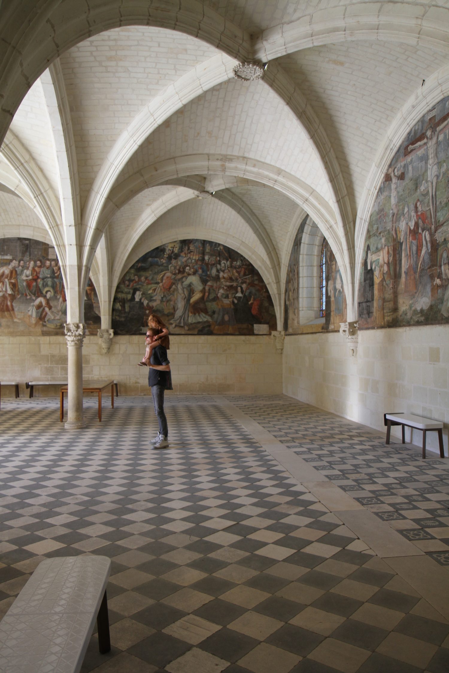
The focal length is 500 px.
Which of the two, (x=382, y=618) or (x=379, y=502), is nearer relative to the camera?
(x=382, y=618)

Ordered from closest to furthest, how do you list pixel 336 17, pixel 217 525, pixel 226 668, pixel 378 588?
pixel 226 668
pixel 378 588
pixel 217 525
pixel 336 17

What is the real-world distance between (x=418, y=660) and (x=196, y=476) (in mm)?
3645

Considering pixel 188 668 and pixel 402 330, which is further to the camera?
pixel 402 330

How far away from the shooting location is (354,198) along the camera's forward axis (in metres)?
9.87

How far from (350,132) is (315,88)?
1.08m

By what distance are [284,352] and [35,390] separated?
7.89 meters

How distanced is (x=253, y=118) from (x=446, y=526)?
25.5 ft

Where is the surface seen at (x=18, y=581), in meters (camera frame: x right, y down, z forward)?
(-1.27, 1.51, 3.10)

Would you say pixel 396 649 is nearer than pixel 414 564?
Yes

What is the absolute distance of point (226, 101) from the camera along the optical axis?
8844 mm

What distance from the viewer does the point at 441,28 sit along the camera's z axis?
609 centimetres

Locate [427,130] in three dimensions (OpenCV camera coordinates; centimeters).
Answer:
(296, -301, 734)

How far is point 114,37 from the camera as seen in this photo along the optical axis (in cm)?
706

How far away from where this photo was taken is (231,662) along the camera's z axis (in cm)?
231

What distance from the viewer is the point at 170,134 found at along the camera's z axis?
31.3ft

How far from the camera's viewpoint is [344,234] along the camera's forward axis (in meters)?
10.0

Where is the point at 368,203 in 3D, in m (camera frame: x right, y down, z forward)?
(2.68, -2.47, 9.36)

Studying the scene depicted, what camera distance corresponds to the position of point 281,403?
44.1 ft

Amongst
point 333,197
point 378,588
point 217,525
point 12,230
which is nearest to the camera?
point 378,588

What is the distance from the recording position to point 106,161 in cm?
913

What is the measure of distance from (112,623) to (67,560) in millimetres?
498

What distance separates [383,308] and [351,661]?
23.1 feet
